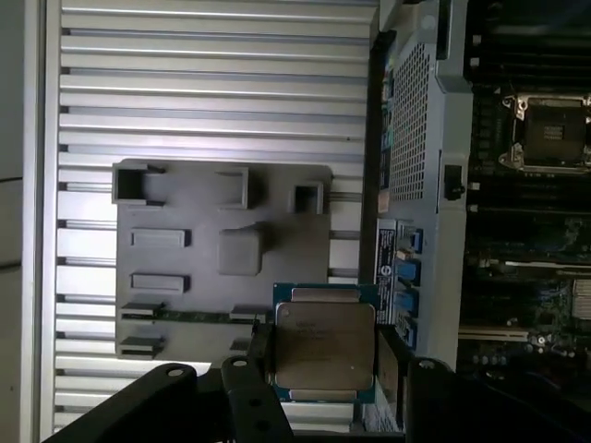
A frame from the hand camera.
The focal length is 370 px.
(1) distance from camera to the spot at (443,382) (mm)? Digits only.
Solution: 102
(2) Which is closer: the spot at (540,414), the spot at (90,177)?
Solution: spot at (540,414)
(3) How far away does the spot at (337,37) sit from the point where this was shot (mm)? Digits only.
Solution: 369
